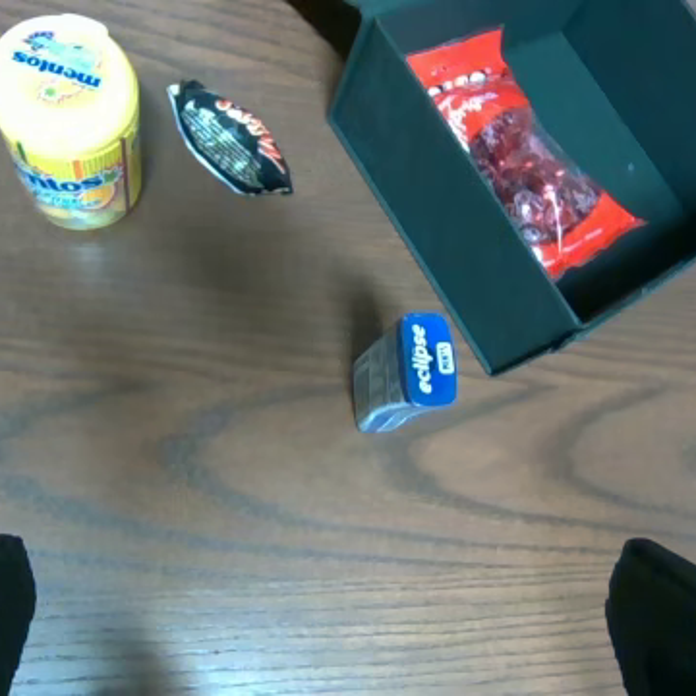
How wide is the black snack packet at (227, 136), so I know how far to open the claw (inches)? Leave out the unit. 1.4
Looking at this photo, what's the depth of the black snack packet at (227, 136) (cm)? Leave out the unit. 33.2
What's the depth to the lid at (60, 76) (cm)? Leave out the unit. 23.6
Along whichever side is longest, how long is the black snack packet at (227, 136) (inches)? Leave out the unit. 3.3
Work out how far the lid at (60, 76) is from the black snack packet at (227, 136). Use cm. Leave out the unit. 10.8
